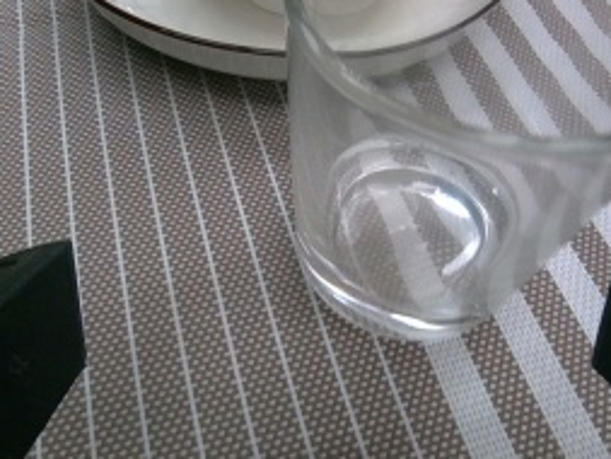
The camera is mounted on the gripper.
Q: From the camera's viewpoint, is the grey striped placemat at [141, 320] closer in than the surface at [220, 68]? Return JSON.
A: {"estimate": true}
